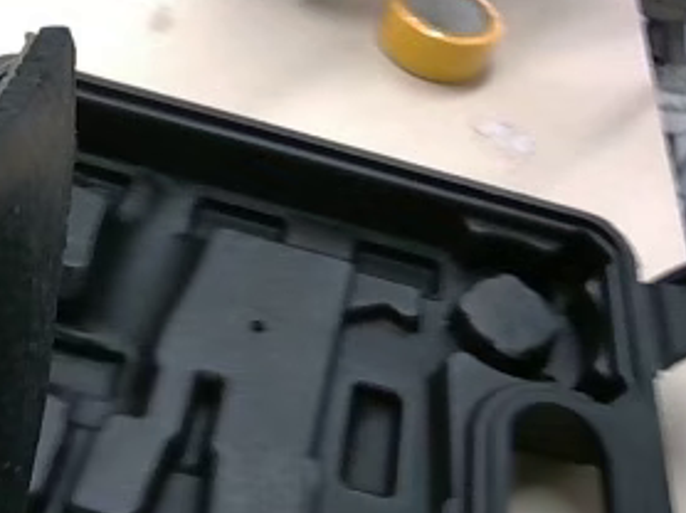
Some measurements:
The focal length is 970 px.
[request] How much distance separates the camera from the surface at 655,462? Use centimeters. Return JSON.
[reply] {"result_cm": 25.7}
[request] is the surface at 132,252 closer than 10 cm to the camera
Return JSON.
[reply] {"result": false}
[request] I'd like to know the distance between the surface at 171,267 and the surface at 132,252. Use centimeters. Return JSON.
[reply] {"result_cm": 1.2}
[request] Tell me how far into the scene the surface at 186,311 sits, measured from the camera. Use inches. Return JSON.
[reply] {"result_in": 10.1}
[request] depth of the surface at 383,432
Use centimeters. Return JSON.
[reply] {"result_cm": 25.4}
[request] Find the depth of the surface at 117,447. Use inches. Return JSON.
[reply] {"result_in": 8.9}
